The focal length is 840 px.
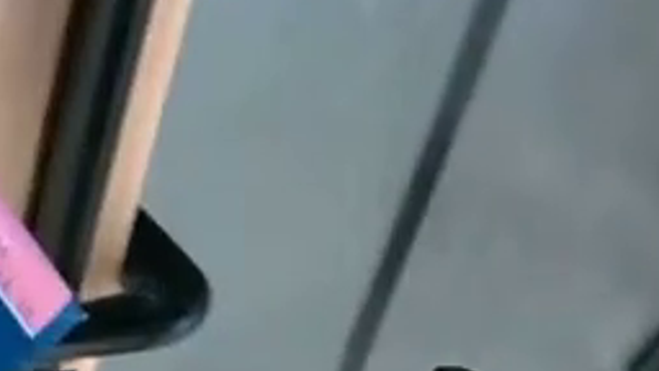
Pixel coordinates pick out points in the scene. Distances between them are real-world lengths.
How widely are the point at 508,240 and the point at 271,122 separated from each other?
72.3 cm

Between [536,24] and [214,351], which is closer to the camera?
[214,351]

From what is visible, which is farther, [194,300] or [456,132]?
[456,132]

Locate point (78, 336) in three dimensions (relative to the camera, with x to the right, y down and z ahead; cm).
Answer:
(-8.5, 5.1, 27.4)

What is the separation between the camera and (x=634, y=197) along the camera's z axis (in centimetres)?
208.2

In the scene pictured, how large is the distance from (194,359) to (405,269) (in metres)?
0.478

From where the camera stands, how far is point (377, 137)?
150.7 cm

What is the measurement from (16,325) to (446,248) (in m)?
1.623

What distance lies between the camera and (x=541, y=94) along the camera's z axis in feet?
5.682

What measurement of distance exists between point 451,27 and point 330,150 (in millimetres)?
295

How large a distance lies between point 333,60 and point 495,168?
0.507 metres

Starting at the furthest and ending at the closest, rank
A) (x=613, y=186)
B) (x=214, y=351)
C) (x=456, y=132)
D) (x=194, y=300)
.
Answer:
(x=613, y=186) → (x=456, y=132) → (x=214, y=351) → (x=194, y=300)

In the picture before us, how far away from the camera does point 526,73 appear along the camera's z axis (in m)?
1.680

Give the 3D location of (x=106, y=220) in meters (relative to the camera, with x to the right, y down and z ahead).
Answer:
(-0.080, 0.012, 0.293)

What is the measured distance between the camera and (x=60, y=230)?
10.86 inches

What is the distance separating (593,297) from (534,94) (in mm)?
689

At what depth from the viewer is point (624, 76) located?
1.871m

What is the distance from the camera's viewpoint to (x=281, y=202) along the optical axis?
56.25 inches

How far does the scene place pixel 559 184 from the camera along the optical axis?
188.9 centimetres

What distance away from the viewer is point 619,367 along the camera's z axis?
241.6 centimetres

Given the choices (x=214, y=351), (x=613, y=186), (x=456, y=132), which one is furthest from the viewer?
(x=613, y=186)

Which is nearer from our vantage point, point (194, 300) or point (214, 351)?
point (194, 300)

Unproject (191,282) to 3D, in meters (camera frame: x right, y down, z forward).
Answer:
(-0.052, 0.036, 0.307)
